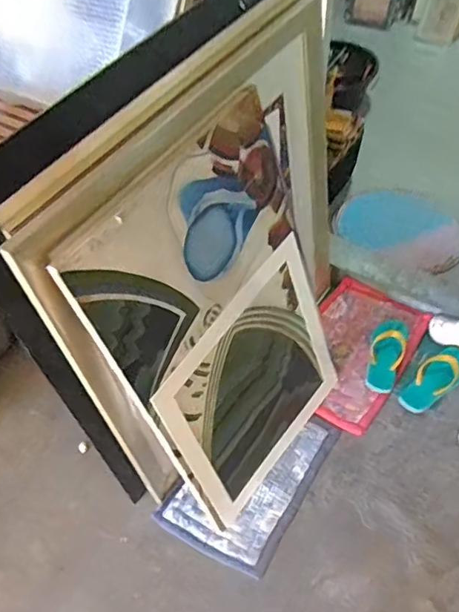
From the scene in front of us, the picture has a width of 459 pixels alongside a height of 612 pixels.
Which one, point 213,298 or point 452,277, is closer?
point 213,298

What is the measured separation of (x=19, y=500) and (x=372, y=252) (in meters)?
1.415

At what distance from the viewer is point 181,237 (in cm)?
107.7

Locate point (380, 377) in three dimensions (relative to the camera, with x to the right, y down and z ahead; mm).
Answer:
(462, 224, 1697)

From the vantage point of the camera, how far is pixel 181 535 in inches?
55.59

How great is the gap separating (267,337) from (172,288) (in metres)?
0.394

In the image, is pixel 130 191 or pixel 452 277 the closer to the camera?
pixel 130 191

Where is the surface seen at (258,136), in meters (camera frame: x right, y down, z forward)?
(0.062, -0.369, 1.221)

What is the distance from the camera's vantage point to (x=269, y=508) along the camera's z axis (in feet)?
4.811

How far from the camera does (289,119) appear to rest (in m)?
1.388

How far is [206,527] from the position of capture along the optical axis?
4.698ft

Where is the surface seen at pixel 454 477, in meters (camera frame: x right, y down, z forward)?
(0.623, 0.478, 1.530)

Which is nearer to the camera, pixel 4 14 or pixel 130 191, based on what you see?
pixel 130 191

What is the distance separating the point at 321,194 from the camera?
165.4 cm

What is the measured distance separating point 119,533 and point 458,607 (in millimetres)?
869

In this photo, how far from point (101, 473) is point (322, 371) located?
2.319ft

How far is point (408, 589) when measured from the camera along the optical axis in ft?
4.425

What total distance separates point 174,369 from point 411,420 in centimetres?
84.6

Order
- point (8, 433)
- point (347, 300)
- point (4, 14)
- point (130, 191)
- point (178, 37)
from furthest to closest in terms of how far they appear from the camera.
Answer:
point (347, 300)
point (8, 433)
point (4, 14)
point (178, 37)
point (130, 191)

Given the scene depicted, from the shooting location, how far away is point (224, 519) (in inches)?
56.36

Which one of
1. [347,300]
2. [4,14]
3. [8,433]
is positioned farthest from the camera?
[347,300]

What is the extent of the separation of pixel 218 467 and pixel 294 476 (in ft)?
0.903

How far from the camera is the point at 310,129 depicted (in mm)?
1491
